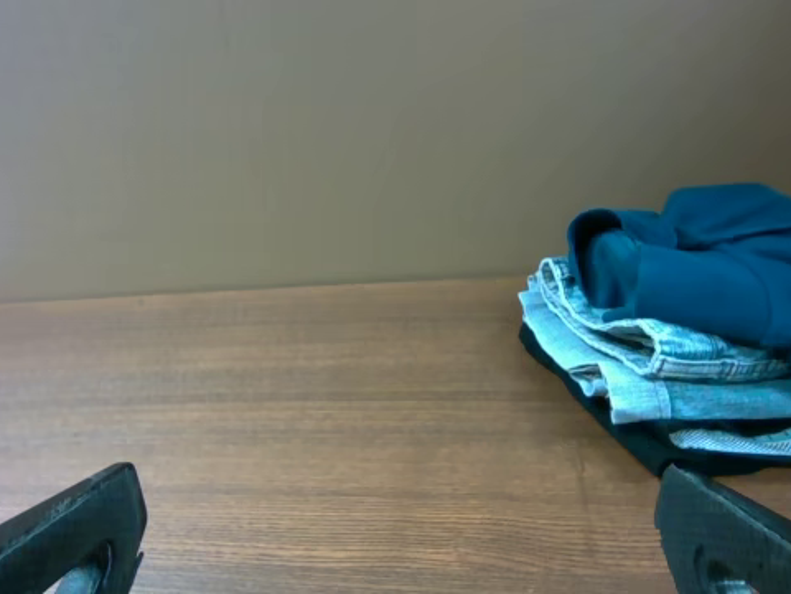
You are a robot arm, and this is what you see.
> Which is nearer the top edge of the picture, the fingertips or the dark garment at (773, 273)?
the dark garment at (773, 273)
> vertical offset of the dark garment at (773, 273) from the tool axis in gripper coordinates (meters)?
down: 0.051 m
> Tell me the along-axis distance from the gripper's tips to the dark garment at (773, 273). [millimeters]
about 231 mm
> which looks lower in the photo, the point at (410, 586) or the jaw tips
the point at (410, 586)
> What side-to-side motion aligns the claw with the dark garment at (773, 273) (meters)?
right: 0.220 m
